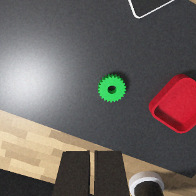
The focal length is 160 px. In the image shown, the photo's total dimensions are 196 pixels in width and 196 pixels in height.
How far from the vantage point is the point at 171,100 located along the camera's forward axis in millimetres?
331

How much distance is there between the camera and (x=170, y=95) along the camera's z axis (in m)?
0.33

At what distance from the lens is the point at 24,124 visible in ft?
1.19

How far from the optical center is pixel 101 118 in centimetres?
35.3

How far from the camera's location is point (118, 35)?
0.926 ft

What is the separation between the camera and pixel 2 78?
316mm
